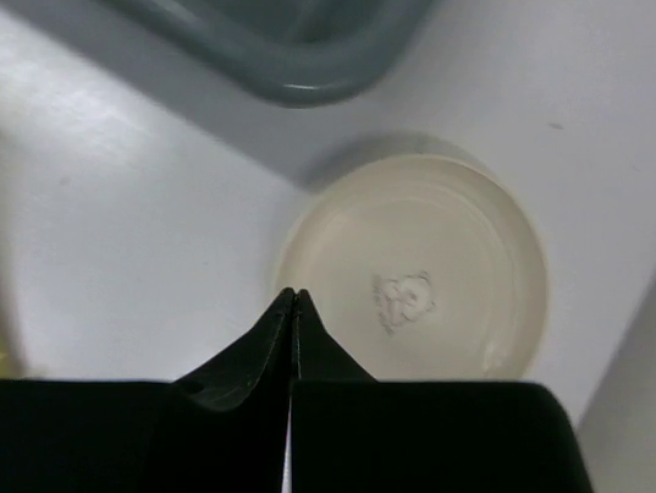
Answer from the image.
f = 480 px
Q: Depth reading at the point at (618, 481)? Answer in a sentence.
A: I'd say 14.4 inches.
Q: Depth reading at the point at (452, 118)? Answer in a sentence.
A: I'd say 13.4 inches.
Q: Depth reading at the point at (507, 108)? Answer in a sentence.
A: I'd say 13.8 inches.
